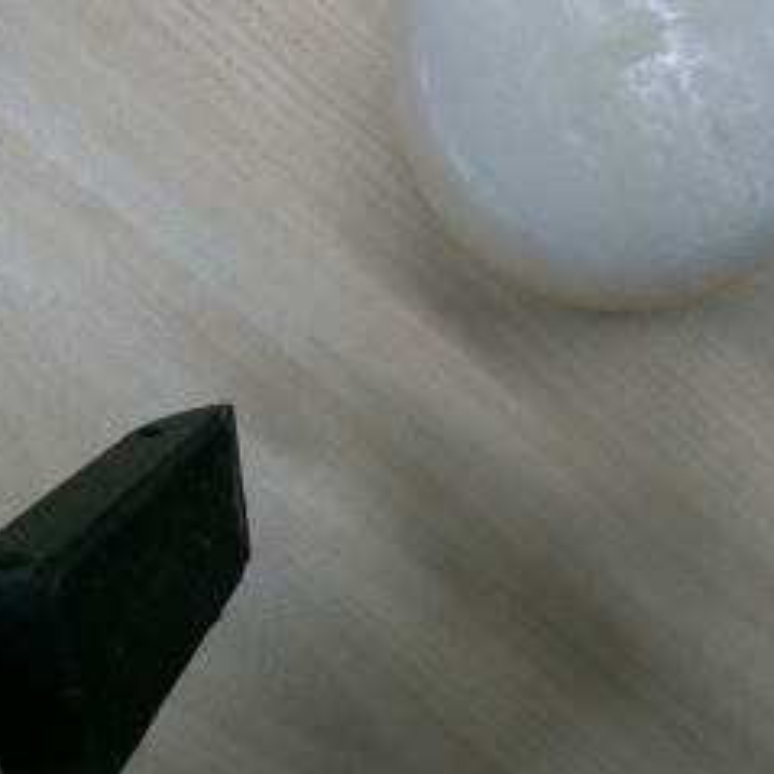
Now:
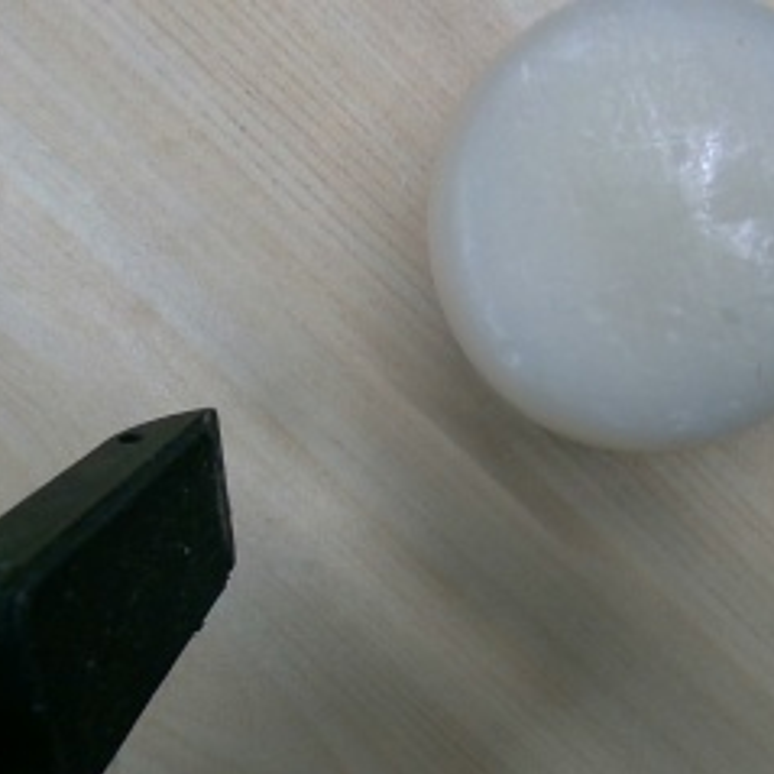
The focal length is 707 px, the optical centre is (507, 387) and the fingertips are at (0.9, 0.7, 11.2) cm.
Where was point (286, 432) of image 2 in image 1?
[260, 332]
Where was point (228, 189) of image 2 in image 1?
[178, 73]
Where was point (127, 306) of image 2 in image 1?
[81, 204]
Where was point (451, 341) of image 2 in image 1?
[427, 220]
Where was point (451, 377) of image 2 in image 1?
[429, 261]
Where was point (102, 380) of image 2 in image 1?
[60, 286]
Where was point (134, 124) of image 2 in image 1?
[72, 7]
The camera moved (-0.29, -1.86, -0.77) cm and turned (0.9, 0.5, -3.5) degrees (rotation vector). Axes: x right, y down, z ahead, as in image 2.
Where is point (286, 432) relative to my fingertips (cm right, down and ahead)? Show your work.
Match in image 1: (260, 332)
Lens distortion: small
Corrected for the turn = (260, 332) rotated by (-0.9, -0.5, 3.5) degrees = (257, 328)
Shift in y = 328 - 432 = -104 px
Pixels from centre = 328 - 387 = -59 px
Depth = (focal length × move down - pixels from centre × move ahead) / shift = (707 × (-1.86) - (-59) × (-0.77)) / (-104) = (-1315.02 - 45.43) / (-104) = -1360.45 / (-104) = 13.1 cm
Right of the camera = (x - centre x) × depth / focal length = (286 - 507) × 13.1 / 707 = -4.1 cm
Down from the camera = (y - centre y) × depth / focal length = (432 - 387) × 13.1 / 707 = 0.8 cm
From the fingertips = (right, down, depth) - fingertips = (-4.1, 0.8, 13.1) - (0.9, 0.7, 11.2) = (-5.0, 0.1, 1.9) cm
Would closing now pinch that exact spot? no
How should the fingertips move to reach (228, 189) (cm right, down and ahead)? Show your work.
Match in image 1: (178, 73)
Lens distortion: small
Corrected for the turn = (178, 73) rotated by (-0.9, -0.5, 3.5) degrees = (192, 65)
Shift in y = 65 - 189 = -124 px
Pixels from centre = 65 - 387 = -322 px
Depth = (focal length × move down - pixels from centre × move ahead) / shift = (707 × (-1.86) - (-322) × (-0.77)) / (-124) = (-1315.02 - 247.94) / (-124) = -1562.96 / (-124) = 12.6 cm
Right of the camera = (x - centre x) × depth / focal length = (228 - 507) × 12.6 / 707 = -5.0 cm
Down from the camera = (y - centre y) × depth / focal length = (189 - 387) × 12.6 / 707 = -3.5 cm
From the fingertips = (right, down, depth) - fingertips = (-5.0, -3.5, 12.6) - (0.9, 0.7, 11.2) = (-5.9, -4.2, 1.4) cm
Would closing now pinch that exact spot? no
